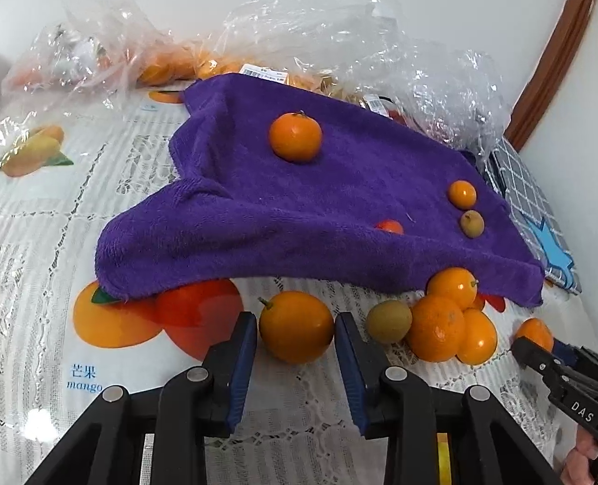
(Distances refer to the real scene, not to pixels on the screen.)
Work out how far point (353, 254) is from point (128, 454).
13.6 cm
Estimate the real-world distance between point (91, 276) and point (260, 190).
12.1 cm
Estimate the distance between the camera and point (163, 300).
12.0 cm
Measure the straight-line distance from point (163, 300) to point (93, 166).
12.0 cm
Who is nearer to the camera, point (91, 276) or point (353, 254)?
Point (91, 276)
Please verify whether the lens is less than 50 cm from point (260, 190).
Yep
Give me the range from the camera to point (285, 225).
13.4 cm
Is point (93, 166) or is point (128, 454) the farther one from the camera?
Point (93, 166)
